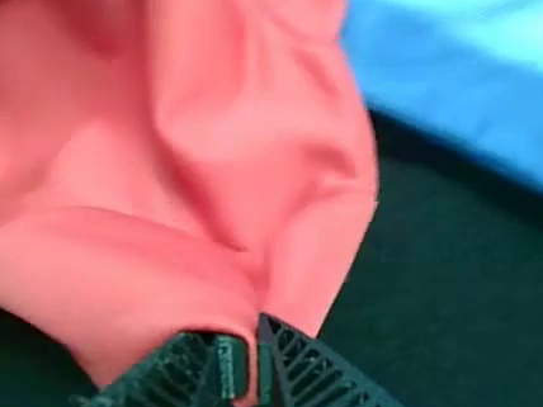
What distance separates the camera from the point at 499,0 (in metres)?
0.219

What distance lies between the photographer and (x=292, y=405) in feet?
0.322

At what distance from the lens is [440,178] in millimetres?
250

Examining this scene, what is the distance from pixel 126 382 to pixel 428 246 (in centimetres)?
18.0

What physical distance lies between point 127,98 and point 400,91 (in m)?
0.096

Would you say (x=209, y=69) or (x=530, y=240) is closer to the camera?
(x=209, y=69)

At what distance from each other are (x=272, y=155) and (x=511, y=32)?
111 millimetres

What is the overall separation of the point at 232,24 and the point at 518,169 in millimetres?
121

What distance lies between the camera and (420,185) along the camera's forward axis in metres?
0.250

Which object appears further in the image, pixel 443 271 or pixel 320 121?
pixel 443 271

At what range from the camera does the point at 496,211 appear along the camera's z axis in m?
0.256

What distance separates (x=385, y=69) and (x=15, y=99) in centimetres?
12.4

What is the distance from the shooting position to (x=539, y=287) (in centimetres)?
26.2

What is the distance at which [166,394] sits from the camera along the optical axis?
0.099 metres

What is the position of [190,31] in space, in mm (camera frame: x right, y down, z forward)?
(-24, -51, 174)

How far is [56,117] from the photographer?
183 millimetres

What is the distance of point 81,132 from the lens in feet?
0.601

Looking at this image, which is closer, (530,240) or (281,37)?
(281,37)

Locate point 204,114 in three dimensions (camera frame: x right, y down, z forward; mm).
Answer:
(-20, -27, 176)

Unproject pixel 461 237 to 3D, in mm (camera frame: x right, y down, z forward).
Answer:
(84, 15, 255)

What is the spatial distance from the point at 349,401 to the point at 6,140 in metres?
0.138
